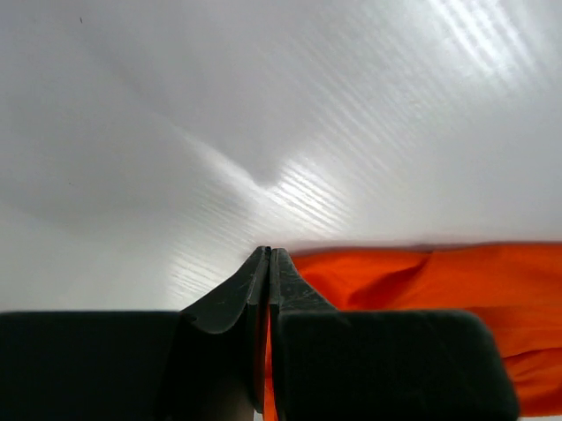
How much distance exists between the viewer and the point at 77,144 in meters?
0.15

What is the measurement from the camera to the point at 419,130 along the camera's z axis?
14.8cm

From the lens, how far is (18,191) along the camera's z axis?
0.16m

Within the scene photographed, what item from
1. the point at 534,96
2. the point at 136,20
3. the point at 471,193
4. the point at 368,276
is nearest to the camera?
the point at 136,20

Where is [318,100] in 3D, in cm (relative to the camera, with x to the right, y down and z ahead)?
(1.5, -4.4, 13.9)

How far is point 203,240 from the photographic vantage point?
0.600ft

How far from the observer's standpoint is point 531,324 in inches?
8.74

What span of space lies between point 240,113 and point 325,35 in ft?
0.14

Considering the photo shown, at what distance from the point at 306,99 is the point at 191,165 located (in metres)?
0.06

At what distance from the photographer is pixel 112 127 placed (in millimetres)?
143

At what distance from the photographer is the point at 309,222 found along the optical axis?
0.18m

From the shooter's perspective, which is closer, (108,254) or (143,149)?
(143,149)

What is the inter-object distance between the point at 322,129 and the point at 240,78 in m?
0.04

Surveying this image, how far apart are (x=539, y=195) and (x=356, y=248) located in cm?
9.5

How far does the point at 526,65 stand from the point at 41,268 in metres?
0.25

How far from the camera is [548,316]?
0.712 feet

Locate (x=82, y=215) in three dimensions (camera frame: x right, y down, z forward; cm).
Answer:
(-9.8, 0.3, 17.0)

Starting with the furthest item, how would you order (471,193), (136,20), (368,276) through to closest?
1. (368,276)
2. (471,193)
3. (136,20)

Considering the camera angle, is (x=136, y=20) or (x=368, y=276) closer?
(x=136, y=20)

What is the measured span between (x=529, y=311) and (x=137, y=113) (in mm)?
251

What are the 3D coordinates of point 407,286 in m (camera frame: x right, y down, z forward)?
(0.074, 0.044, 0.199)

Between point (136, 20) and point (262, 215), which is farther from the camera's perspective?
point (262, 215)

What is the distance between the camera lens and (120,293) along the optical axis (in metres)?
0.21
